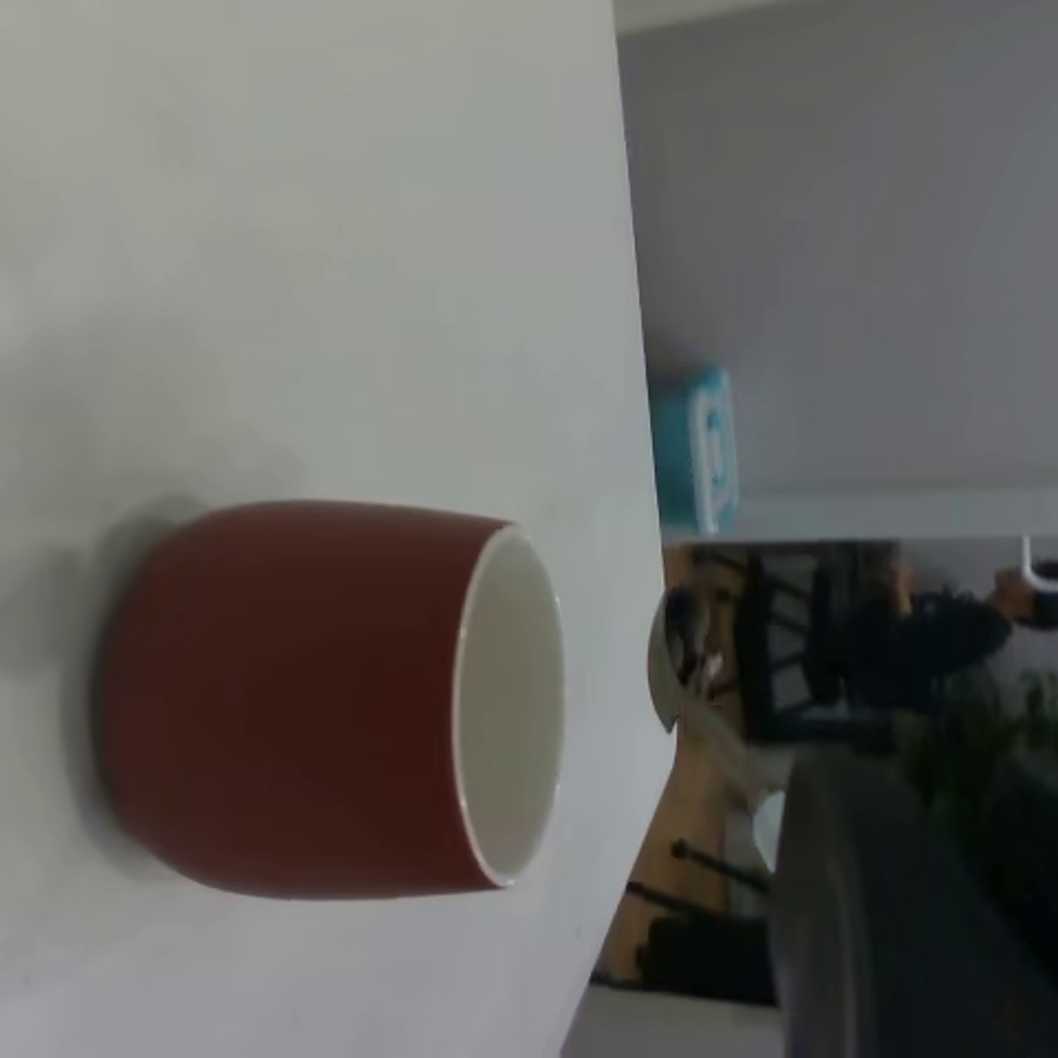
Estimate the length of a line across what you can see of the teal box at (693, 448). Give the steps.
Actual span ≈ 18.8 cm
Edge pixels: (687, 367), (700, 536)
Apparent span = √((700 − 687)² + (536 − 367)²) = 169 px
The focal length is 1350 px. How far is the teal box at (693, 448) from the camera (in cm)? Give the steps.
Distance = focal length × actual span ÷ apparent span = 1350 × 18.8 ÷ 169 = 150.2 cm
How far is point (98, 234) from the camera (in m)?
0.306
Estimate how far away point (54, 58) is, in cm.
29.4
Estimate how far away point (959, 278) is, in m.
1.326
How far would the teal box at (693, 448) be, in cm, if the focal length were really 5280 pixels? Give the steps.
Distance = focal length × actual span ÷ apparent span = 5280 × 18.8 ÷ 169 = 587.4 cm
